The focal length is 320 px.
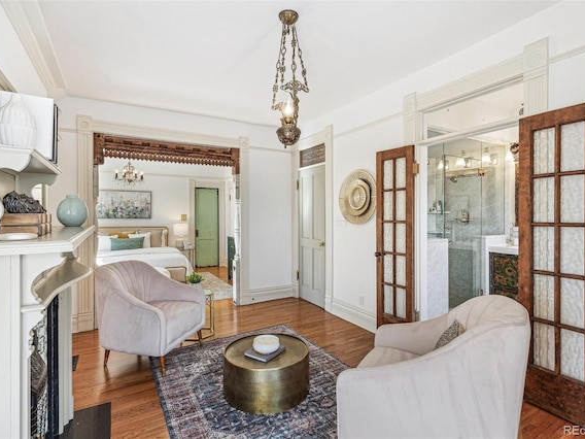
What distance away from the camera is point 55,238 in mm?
1335

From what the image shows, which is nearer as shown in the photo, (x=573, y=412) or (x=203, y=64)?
(x=573, y=412)

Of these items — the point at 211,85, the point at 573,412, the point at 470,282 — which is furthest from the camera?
the point at 470,282

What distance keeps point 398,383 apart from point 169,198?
7.44 m

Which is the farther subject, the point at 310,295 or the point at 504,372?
the point at 310,295

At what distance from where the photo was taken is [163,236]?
24.6 ft

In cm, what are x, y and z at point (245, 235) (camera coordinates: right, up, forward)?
(-71, -24, 490)

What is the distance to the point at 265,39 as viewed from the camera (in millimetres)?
2620

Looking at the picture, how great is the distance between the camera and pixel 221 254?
341 inches

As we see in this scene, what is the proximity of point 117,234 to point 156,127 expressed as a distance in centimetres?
360

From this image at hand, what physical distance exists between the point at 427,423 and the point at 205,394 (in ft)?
5.56

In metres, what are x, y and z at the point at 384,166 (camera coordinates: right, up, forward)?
(1.02, 0.59, 3.50)

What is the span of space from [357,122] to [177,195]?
18.0ft

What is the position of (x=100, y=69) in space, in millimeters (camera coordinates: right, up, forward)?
(-1889, 1477, 3193)

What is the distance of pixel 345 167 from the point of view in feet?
13.7

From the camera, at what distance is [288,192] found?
527 cm

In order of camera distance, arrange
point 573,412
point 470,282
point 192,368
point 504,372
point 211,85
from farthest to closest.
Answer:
point 470,282, point 211,85, point 192,368, point 573,412, point 504,372

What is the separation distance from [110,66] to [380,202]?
304 cm

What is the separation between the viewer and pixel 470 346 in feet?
4.68

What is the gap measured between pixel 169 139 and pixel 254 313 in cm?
268

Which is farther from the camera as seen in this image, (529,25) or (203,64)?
(203,64)

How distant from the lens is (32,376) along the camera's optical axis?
154 centimetres

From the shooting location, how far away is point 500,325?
1434 millimetres
